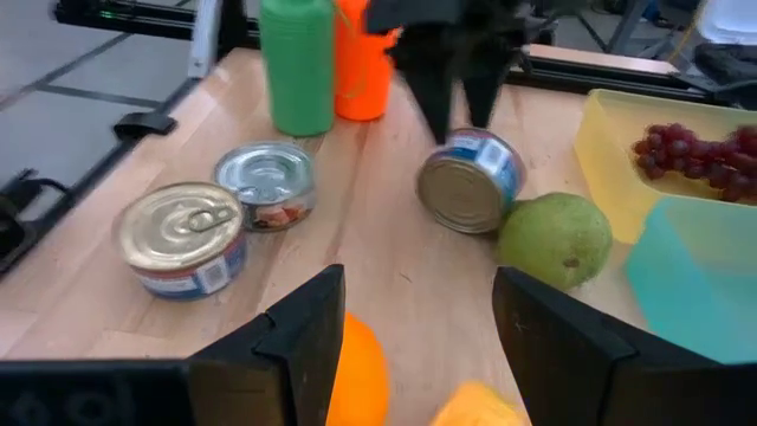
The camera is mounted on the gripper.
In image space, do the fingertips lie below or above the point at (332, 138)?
below

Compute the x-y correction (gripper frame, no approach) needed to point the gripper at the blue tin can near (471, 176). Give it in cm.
5.9 centimetres right, 2.1 centimetres down

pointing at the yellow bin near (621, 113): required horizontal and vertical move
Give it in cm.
26.2 centimetres right, 1.2 centimetres up

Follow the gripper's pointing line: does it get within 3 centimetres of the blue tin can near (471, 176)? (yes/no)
no

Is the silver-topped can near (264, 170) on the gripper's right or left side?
left

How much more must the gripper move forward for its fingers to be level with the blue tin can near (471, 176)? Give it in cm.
19.4 centimetres

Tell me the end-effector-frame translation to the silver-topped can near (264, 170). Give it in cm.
11.1 centimetres left, 2.5 centimetres down, 22.6 centimetres forward

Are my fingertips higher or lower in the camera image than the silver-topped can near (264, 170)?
lower

